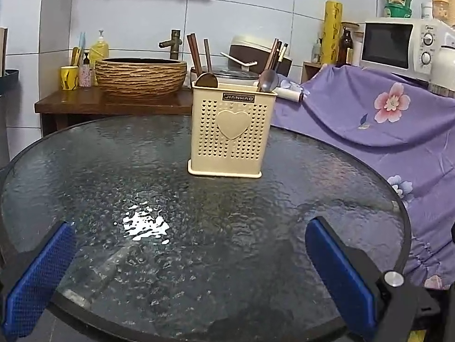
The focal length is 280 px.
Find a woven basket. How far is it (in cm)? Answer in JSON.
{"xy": [129, 78], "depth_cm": 100.6}
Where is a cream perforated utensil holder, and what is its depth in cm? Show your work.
Location: (232, 118)
Endpoints: (191, 128), (268, 133)
Apparent size = sqrt((268 - 191)**2 + (133 - 128)**2) = 77 px
Real size ~ 13.3 cm
Depth = focal length * real size / apparent size = 280 * 13.3 / 77 = 48.4 cm
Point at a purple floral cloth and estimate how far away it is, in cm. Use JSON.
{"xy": [384, 112], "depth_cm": 85.6}
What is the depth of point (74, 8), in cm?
126.2
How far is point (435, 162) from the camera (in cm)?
60.8
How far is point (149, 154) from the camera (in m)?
0.584
